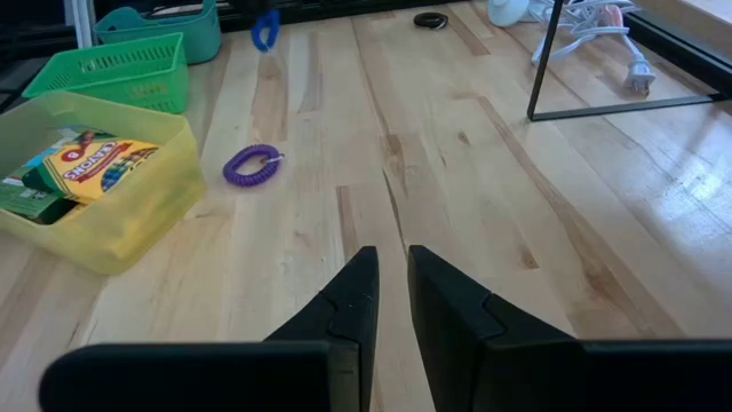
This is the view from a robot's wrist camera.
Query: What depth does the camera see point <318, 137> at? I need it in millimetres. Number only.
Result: 380
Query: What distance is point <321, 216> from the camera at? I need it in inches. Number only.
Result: 12.0
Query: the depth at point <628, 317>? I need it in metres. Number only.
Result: 0.225
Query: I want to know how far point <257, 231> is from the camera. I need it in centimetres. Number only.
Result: 29.8
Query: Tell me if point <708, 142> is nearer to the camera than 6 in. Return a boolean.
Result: False
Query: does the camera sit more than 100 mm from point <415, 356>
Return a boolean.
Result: True
